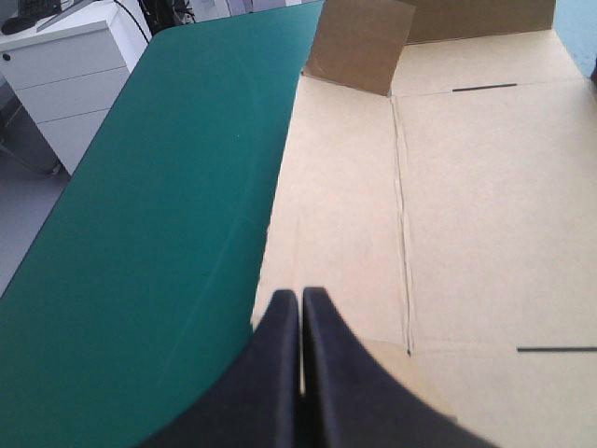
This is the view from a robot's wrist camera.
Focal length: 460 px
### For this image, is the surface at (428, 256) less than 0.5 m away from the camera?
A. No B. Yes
B

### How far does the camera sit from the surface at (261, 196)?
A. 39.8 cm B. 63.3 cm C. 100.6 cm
A

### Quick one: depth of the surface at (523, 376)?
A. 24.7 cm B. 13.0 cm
A

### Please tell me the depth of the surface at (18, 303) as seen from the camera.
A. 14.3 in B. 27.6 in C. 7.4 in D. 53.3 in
A

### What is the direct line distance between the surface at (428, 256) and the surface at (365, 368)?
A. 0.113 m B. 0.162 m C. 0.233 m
C

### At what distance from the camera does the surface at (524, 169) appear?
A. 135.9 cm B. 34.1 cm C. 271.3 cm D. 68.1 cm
B

